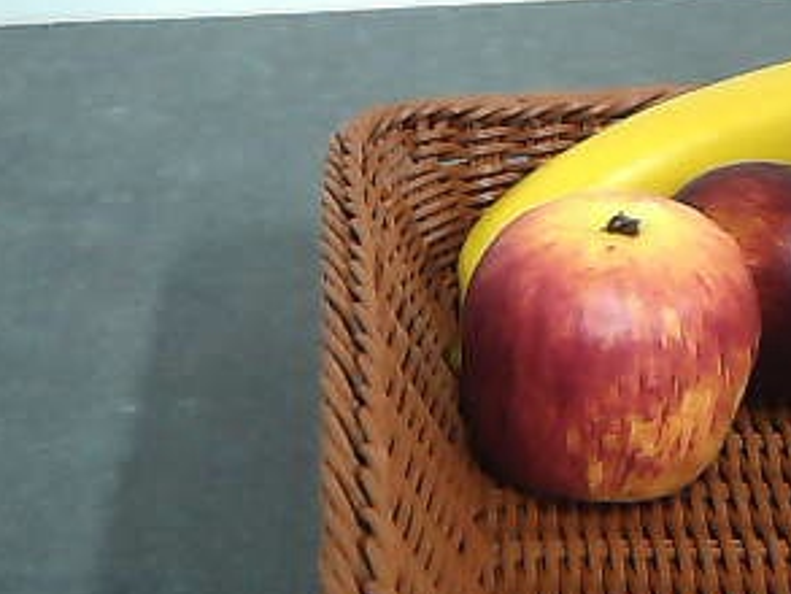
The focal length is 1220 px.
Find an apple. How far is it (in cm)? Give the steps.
Location: (606, 314)
Endpoints: (608, 195), (608, 500)
Apparent size = 500 - 195 = 305 px
Actual size ≈ 7.3 cm
Depth = focal length · actual size / apparent size = 1220 · 7.3 / 305 = 29.2 cm
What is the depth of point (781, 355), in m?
0.321
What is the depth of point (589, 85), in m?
0.588
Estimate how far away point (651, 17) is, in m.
0.669
